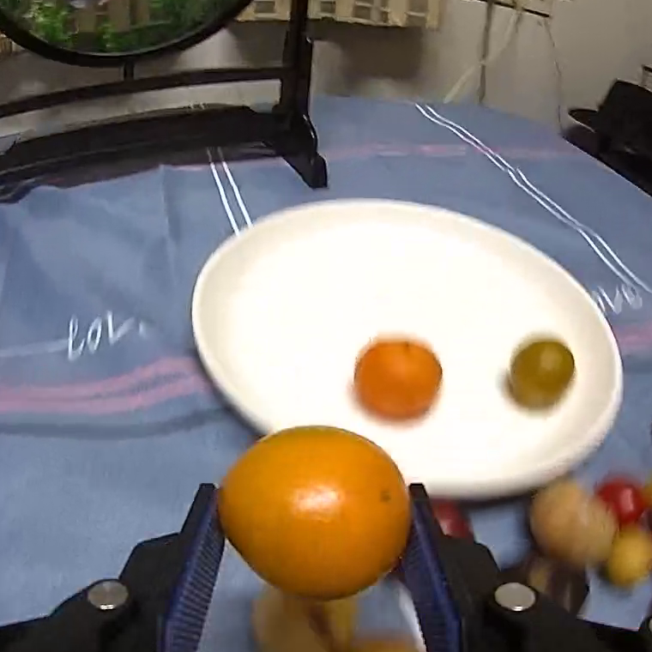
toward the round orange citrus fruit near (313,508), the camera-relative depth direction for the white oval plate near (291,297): closer
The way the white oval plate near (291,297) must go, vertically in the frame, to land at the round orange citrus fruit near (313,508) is down.
